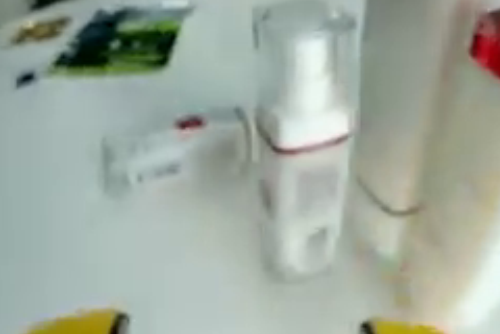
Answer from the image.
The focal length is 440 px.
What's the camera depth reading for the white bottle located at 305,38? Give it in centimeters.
12.9

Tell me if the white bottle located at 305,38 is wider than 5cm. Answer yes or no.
no

